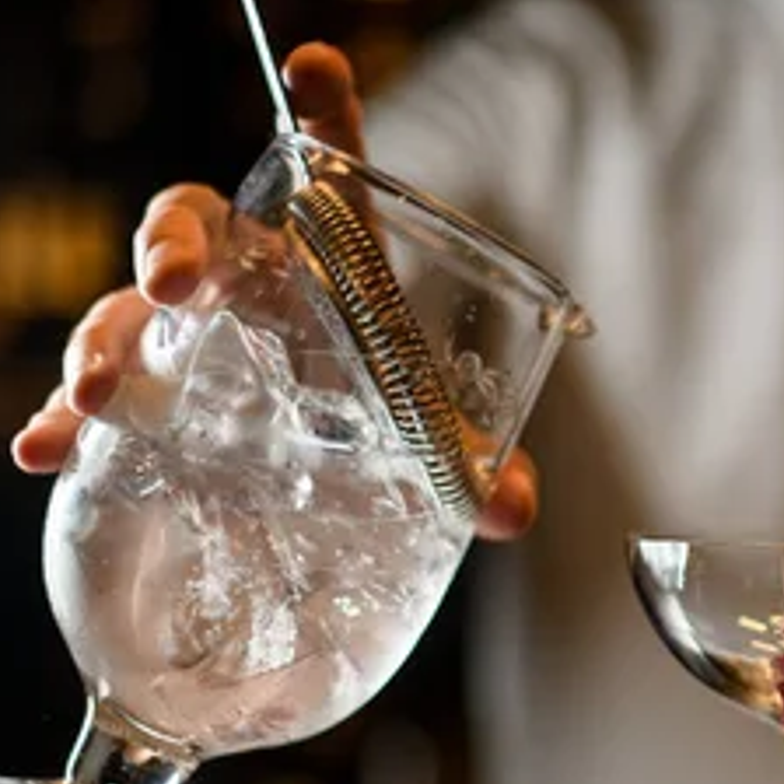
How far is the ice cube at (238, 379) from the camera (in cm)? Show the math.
Edge pixels: (227, 312), (227, 453)
Physical size ≈ 4.9 cm
Size in pixels = 453 - 312 = 141 px
Focal length ≈ 2820 px
Distance from the camera = focal length · physical size / size in pixels = 2820 · 4.9 / 141 = 98.0 cm
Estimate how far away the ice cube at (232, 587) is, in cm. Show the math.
Edge pixels: (234, 504), (234, 677)
Physical size ≈ 6.1 cm
Size in pixels = 677 - 504 = 173 px
Distance from the camera = focal length · physical size / size in pixels = 2820 · 6.1 / 173 = 99.4 cm
